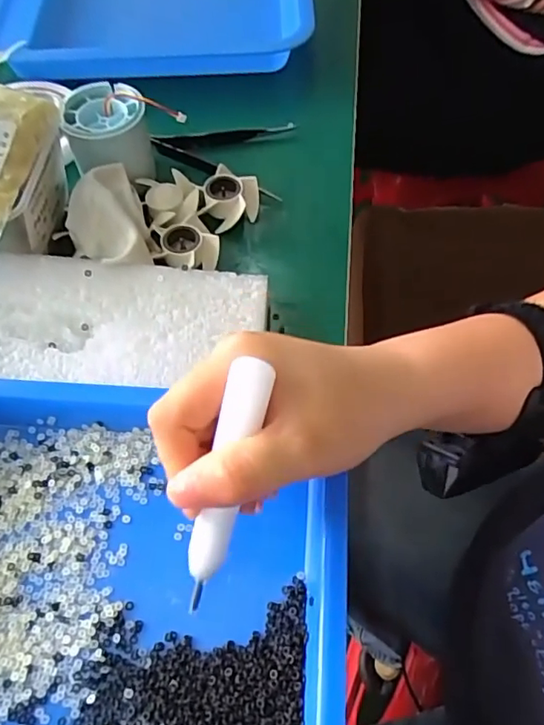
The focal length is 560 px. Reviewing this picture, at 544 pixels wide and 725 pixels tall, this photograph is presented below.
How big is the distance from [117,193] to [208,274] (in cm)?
8.1

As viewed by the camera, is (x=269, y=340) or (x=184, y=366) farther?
(x=184, y=366)

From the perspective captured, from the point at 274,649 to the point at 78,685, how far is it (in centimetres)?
8.5

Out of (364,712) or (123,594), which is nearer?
(123,594)

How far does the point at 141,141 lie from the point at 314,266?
0.160 m

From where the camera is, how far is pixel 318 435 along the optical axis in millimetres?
196

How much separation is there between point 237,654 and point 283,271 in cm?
22.1

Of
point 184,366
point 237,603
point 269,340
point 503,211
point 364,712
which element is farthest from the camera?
point 503,211

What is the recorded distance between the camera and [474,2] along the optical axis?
2.342 ft

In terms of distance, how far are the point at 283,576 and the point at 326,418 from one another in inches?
3.74

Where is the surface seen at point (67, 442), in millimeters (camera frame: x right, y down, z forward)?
(-108, 43, 288)

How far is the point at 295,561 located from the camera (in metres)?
0.253

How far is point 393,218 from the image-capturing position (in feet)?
2.780

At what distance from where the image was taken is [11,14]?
450mm

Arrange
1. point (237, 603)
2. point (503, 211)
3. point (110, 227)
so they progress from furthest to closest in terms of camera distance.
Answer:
1. point (503, 211)
2. point (110, 227)
3. point (237, 603)

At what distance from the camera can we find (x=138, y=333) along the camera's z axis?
302 millimetres

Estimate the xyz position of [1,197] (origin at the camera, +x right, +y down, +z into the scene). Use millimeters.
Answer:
(-143, -85, 297)

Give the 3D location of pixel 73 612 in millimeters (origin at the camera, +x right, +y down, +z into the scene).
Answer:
(-90, 114, 242)

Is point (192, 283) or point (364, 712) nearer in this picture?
point (192, 283)

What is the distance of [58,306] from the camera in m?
0.310

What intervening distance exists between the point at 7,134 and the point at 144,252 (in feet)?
0.307

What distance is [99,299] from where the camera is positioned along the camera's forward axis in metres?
0.312

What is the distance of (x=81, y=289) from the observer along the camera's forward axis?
1.030ft
